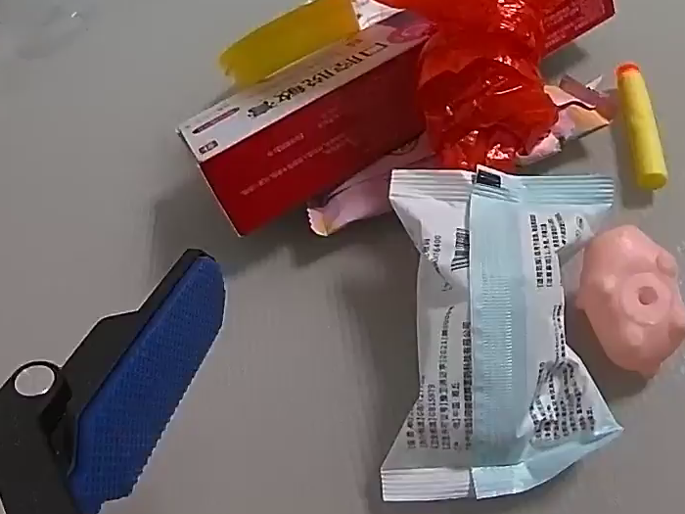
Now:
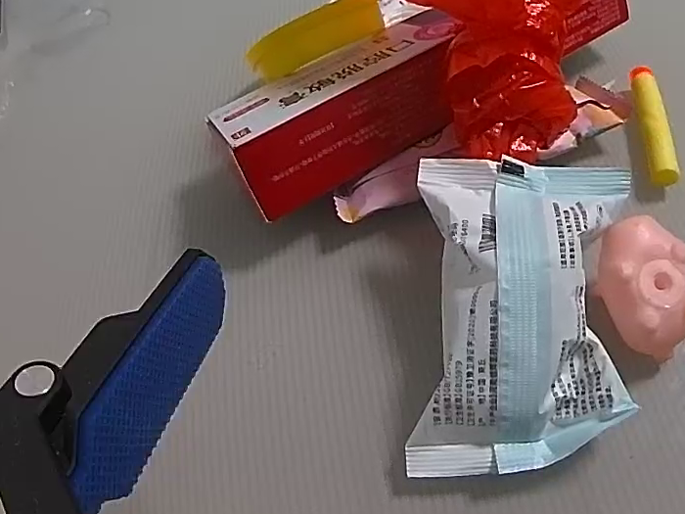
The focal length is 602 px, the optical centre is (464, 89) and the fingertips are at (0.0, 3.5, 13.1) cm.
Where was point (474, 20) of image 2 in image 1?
[447, 21]
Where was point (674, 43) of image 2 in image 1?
[665, 37]
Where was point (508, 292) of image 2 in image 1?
[481, 312]
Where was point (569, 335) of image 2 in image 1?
[546, 356]
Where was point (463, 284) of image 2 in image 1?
[436, 302]
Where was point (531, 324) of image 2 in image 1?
[506, 345]
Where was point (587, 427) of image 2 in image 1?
[569, 449]
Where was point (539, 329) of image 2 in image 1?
[515, 351]
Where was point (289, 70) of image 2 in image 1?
[262, 77]
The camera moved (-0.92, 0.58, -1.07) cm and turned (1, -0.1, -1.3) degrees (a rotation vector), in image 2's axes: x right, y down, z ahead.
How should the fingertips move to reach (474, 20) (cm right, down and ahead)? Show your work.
In image 1: (447, 21)
Lens distortion: small
With the camera's turn undone = (447, 21) rotated by (-1, 0.1, 1.3) degrees = (450, 31)
Parallax in x = 450 - 474 = -24 px
Pixels from centre = 450 - 464 = -14 px
Depth = (focal length × move right - pixels from centre × move ahead) / parallax = (602 × (-0.92) - (-14) × (-1.07)) / (-24) = (-553.84 - 14.98) / (-24) = -568.82 / (-24) = 23.7 cm
Right of the camera = (x - centre x) × depth / focal length = (474 - 464) × 23.7 / 602 = 0.4 cm
Down from the camera = (y - centre y) × depth / focal length = (20 - 89) × 23.7 / 602 = -2.7 cm
From the fingertips = (right, down, depth) - fingertips = (0.4, -2.7, 23.7) - (0.0, 3.5, 13.1) = (0.4, -6.2, 10.6) cm
Between the fingers? no
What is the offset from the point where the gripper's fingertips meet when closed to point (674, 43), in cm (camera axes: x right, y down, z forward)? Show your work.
In image 1: (665, 37)
Lens distortion: small
With the camera's turn undone = (665, 37) rotated by (-1, 0.1, 1.3) degrees = (667, 52)
Parallax in y = 52 - 43 = 9 px, too small to triangulate
Depth by eye ≈ 33.4 cm
Right of the camera ≈ 12.2 cm
Down from the camera ≈ -2.6 cm
From the fingertips = (right, down, depth) - fingertips = (12.2, -2.6, 33.4) - (0.0, 3.5, 13.1) = (12.2, -6.1, 20.3) cm
Between the fingers? no
